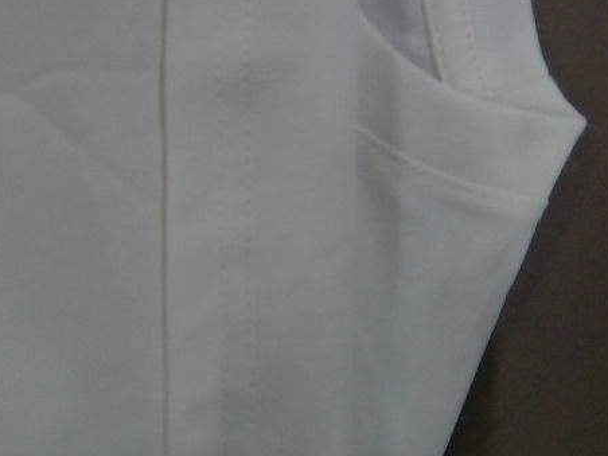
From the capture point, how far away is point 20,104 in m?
0.136

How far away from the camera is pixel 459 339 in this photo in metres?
0.154

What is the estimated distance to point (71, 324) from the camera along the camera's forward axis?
0.143 metres

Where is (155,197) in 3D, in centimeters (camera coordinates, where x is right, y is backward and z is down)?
(-3.4, -14.3, -0.7)

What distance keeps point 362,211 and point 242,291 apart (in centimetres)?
3.4

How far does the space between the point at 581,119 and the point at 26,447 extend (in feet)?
0.499

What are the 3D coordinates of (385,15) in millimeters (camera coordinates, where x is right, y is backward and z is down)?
(19, -146, -50)

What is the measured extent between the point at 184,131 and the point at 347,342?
0.063 metres

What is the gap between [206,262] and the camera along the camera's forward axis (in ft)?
0.477

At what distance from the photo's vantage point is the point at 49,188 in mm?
139

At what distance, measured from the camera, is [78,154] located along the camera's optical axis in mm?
139

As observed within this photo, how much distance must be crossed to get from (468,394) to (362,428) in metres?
0.030

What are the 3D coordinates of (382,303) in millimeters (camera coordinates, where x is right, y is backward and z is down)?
(19, -151, 18)

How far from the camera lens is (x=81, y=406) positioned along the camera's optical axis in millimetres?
144

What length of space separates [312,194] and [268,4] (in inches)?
1.78

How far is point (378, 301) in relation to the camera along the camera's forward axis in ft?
0.496

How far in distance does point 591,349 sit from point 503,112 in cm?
6.8

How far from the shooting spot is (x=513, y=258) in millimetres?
153
